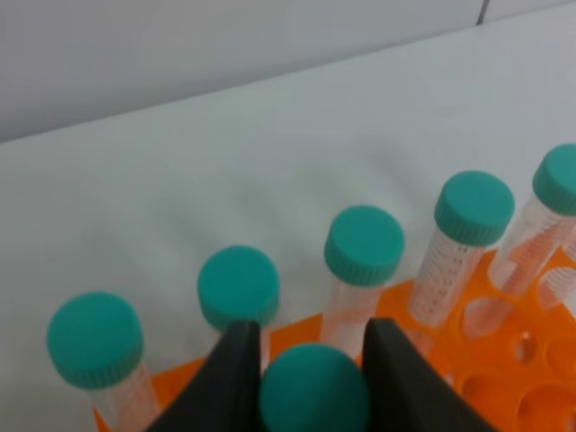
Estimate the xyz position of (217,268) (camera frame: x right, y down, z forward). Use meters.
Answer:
(-0.015, 0.011, 0.123)

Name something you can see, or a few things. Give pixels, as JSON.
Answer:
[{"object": "teal screw cap", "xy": [314, 398]}]

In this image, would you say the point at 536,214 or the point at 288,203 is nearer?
the point at 536,214

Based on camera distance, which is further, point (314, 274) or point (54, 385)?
point (314, 274)

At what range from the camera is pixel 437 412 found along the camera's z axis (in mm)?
77

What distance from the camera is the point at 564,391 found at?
176 millimetres

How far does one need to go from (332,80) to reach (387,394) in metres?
0.249

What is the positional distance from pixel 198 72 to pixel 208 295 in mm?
217

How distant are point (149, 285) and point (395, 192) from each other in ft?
0.373

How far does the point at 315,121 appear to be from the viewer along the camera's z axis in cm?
29.3

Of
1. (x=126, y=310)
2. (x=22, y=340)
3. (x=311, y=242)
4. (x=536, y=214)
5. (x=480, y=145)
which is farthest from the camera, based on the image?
(x=480, y=145)

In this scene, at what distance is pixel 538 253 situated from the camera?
17.6 centimetres

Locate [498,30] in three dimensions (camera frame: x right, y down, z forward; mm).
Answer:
(128, -113, 363)

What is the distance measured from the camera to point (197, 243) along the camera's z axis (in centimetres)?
23.6

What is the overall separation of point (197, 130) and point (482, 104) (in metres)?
0.149

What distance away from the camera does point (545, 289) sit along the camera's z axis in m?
0.209

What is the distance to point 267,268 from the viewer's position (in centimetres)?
12.3

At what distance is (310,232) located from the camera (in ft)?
0.797
